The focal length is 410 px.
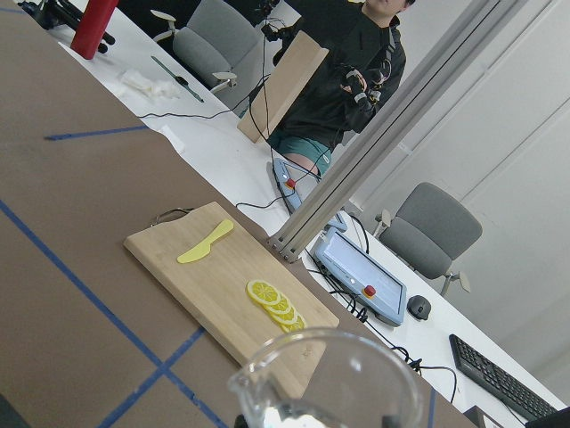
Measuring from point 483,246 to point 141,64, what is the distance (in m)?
2.208

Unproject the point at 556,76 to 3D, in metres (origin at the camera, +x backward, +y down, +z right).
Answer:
(-2.189, -0.728, 1.442)

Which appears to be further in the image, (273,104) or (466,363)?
(273,104)

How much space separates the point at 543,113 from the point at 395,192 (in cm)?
91.0

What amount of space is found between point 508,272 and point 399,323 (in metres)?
1.844

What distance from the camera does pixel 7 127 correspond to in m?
0.636

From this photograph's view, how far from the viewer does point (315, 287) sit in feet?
2.669

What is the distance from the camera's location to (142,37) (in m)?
1.576

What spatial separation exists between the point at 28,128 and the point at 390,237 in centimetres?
189.2

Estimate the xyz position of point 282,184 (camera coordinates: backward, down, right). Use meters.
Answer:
(-1.283, -0.089, -0.010)

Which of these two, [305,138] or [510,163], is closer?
[305,138]

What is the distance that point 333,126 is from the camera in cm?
171.4

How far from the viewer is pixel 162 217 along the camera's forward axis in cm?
70.0

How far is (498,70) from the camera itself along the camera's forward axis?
7.449ft

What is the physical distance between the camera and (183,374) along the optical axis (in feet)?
1.666

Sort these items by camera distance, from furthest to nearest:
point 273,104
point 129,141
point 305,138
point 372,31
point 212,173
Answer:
point 305,138 > point 273,104 > point 372,31 > point 212,173 > point 129,141

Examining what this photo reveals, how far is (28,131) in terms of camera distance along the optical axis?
661 mm

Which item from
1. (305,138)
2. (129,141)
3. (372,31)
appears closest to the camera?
(129,141)

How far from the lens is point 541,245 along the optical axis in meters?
2.457

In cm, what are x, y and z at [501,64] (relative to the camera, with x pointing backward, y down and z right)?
(-225.6, -81.2, 118.5)

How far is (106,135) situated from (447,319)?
3.782 ft

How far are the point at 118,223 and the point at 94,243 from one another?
0.203 feet

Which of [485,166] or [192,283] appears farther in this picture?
[485,166]
